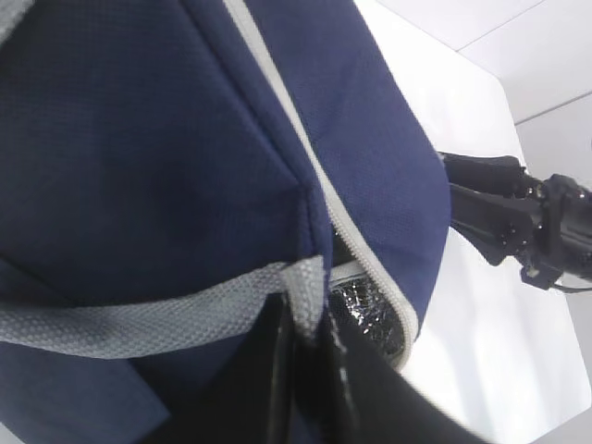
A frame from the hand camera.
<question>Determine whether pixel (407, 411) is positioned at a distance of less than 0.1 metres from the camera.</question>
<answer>yes</answer>
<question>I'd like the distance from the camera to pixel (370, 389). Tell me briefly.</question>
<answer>Depth: 0.080 metres.</answer>
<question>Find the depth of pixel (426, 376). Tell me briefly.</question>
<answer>0.477 metres from the camera.</answer>
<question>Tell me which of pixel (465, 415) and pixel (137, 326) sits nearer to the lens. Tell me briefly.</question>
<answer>Pixel (137, 326), it seems.</answer>
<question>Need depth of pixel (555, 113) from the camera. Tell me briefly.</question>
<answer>Pixel (555, 113) sits about 0.903 metres away.</answer>
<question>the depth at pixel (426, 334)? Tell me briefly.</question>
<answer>Around 0.496 metres.</answer>
